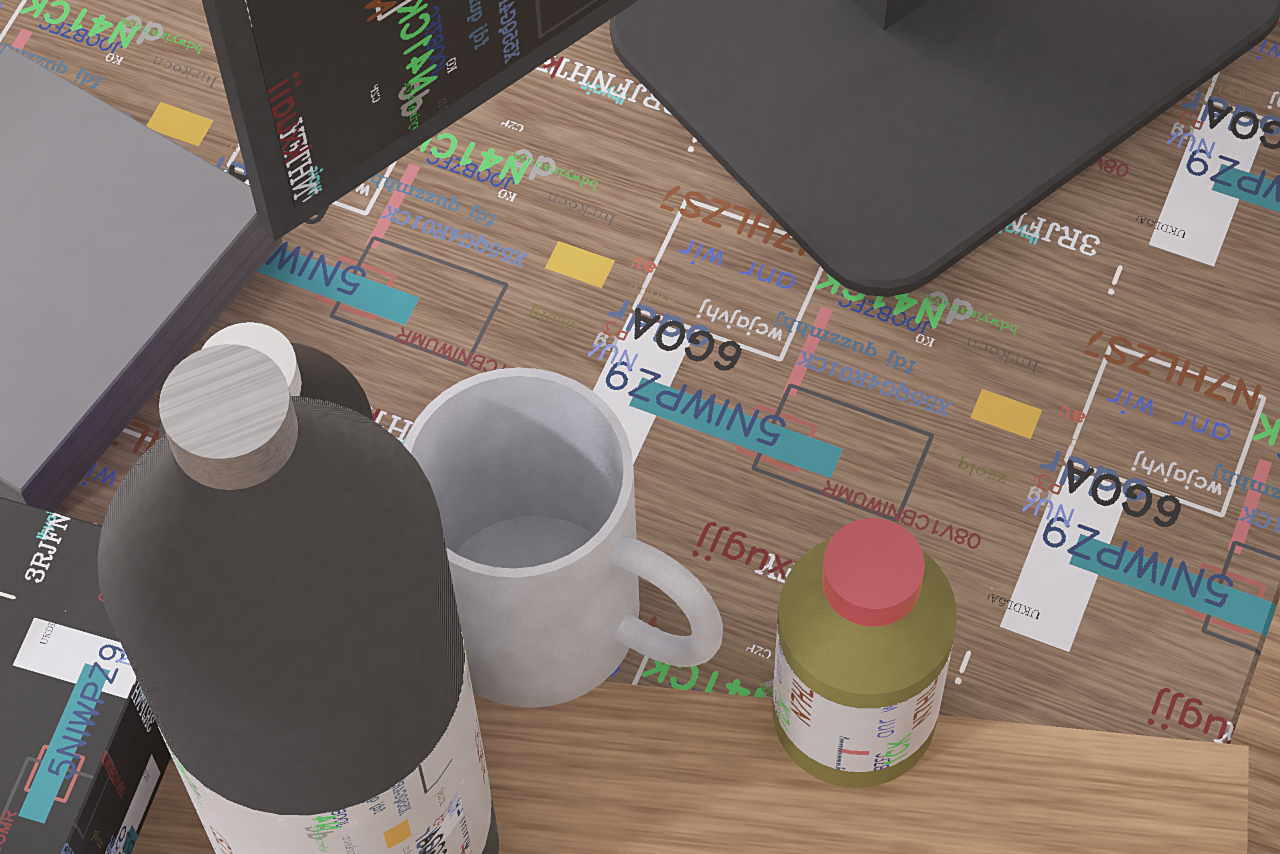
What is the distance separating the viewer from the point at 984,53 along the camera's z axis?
1.052 m

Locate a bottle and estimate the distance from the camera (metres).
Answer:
[295, 622], 0.680 metres

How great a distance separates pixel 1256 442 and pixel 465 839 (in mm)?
325

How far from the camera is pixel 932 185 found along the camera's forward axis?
1.025 metres

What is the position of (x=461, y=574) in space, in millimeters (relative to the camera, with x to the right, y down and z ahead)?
(-55, 45, 857)

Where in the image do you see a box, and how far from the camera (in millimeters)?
(100, 272), 990 millimeters

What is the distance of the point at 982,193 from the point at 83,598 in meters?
0.358

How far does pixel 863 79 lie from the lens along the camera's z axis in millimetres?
1048

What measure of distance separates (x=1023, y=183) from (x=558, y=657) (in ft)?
0.857

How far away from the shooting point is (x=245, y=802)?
760mm

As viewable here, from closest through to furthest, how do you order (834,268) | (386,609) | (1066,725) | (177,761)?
1. (386,609)
2. (177,761)
3. (1066,725)
4. (834,268)

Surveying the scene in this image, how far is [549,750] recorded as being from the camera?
0.935 m

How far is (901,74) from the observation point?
3.440 ft

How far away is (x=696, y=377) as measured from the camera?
3.284 ft

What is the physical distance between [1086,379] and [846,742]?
0.602 feet

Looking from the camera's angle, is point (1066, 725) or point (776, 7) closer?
point (1066, 725)

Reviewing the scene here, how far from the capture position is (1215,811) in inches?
36.25

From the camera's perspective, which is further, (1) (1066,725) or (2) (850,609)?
(1) (1066,725)

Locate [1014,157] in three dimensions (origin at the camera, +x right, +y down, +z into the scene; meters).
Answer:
(0.138, -0.099, 1.030)
